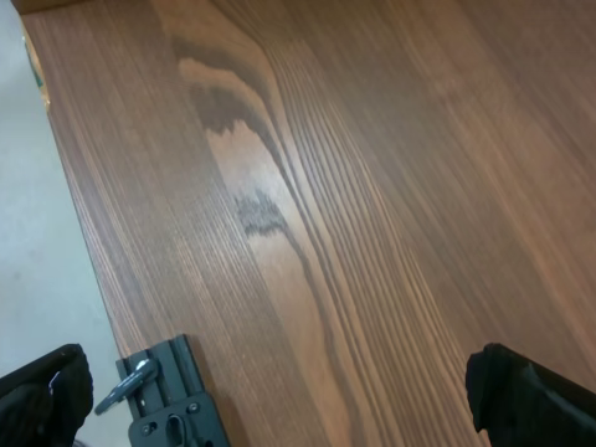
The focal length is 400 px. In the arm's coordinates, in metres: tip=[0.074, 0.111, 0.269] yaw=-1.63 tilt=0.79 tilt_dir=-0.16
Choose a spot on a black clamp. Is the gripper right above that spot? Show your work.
Black clamp: at (162, 386)
Spot straight below the gripper: (248, 361)
Offset right in the picture ≈ -0.073 m
Offset up in the picture ≈ -0.021 m
Picture right, in the arm's axes = (cos(yaw), sin(yaw)) = (cos(-1.63), sin(-1.63)) = (-0.059, -0.998)
Picture up, in the arm's axes = (-sin(yaw), cos(yaw)) = (0.998, -0.059)
Move = offset right × picture right + offset up × picture up = -0.073 × (-0.059, -0.998) + (-0.021) × (0.998, -0.059) = (-0.017, 0.074) m
Goal = tip + move = (0.074, 0.111) + (-0.017, 0.074) = (0.057, 0.185) m
Length of the move = √((-0.017)² + 0.074²) = 0.076 m
Lined up (within 0.02 m)? 0.076 ≥ 0.02, so no
